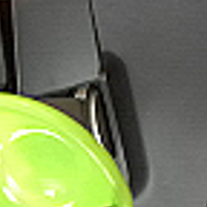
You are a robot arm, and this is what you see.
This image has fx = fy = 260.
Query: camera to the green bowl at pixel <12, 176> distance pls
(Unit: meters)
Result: It's about 0.157 m away.
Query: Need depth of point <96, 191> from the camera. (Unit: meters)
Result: Looks like 0.144 m.
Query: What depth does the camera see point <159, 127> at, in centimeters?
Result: Roughly 37.9 cm.
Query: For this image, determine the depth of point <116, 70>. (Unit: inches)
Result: Point <116, 70> sits about 16.0 in away.
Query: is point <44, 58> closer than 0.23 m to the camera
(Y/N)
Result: N.
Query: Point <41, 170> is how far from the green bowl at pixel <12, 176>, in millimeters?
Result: About 18 mm apart.
